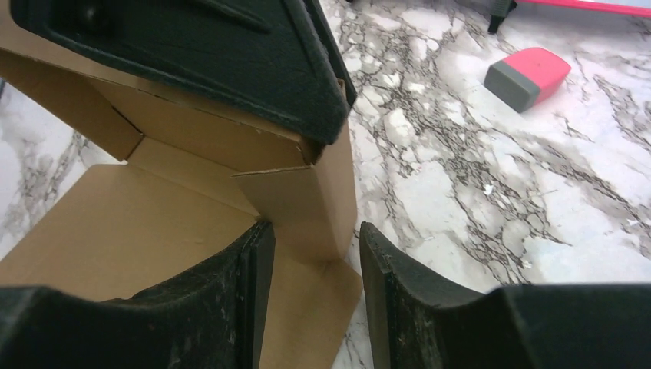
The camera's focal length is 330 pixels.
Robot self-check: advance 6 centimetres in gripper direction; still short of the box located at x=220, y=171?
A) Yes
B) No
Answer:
A)
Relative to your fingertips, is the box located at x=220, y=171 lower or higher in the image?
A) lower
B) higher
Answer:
B)
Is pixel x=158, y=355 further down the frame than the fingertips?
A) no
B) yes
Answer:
B)
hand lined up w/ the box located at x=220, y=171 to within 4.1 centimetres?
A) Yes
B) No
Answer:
B)
